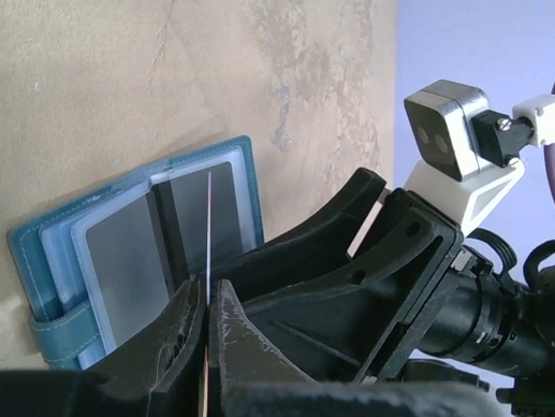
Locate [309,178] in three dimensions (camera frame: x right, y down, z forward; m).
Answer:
(0.029, -0.028, 0.446)

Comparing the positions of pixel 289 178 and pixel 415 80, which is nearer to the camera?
pixel 289 178

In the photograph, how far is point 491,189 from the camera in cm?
23.2

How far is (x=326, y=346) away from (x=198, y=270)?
92 millimetres

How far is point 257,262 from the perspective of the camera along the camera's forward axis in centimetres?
26.0

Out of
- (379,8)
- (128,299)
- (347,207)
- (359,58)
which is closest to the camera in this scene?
(128,299)

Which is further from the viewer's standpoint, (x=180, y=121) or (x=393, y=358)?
(x=180, y=121)

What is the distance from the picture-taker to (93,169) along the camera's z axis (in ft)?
0.720

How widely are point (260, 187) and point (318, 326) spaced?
16.4 centimetres

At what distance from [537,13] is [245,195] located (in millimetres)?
512

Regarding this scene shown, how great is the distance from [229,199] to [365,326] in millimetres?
112

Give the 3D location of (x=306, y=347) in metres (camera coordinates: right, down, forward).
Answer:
(0.013, 0.067, 0.222)

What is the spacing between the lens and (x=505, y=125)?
0.712ft

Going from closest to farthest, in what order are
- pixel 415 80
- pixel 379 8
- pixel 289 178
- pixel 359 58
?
1. pixel 289 178
2. pixel 359 58
3. pixel 379 8
4. pixel 415 80

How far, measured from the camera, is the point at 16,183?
184 mm

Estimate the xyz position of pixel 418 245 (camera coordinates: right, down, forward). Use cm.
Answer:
(6.2, 1.7, 21.2)

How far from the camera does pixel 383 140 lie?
0.652 meters

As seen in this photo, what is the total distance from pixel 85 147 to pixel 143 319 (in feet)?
0.308

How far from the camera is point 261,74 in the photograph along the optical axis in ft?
1.150

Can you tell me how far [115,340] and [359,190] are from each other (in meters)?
0.151

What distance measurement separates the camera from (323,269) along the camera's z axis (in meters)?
0.265

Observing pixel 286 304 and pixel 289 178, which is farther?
pixel 289 178

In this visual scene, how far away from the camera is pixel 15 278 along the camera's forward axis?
18.7cm
